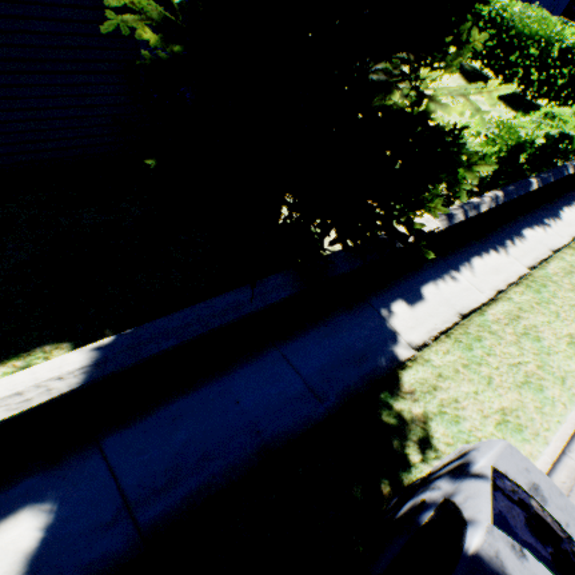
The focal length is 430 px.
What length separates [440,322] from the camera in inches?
262

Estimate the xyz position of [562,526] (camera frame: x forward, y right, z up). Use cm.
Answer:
(368, 238, -205)

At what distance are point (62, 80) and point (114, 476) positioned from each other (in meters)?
5.08

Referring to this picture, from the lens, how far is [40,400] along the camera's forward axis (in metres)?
3.70

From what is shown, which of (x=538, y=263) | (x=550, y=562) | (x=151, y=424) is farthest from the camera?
(x=538, y=263)

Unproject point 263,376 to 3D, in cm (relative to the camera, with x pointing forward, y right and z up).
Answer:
(519, -27, -106)

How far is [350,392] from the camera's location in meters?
5.36

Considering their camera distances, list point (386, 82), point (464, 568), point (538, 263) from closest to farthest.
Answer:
1. point (464, 568)
2. point (386, 82)
3. point (538, 263)

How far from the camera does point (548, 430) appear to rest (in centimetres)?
581

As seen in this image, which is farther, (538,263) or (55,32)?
(538,263)

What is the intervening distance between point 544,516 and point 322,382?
2582 millimetres

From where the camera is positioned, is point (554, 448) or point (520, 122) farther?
point (520, 122)

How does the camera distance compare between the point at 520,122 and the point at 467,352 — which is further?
the point at 520,122

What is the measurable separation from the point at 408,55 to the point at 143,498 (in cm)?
565

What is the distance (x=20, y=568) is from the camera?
3.53 meters

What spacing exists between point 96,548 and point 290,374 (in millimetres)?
2507

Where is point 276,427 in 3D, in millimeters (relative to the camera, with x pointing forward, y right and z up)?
(4815, -101, -1535)

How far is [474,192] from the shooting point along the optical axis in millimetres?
10241

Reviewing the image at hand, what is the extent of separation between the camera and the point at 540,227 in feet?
32.1

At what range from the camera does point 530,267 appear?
8.47m

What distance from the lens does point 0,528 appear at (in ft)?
12.0

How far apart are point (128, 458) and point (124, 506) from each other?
1.36ft

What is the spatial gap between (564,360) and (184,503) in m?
6.20
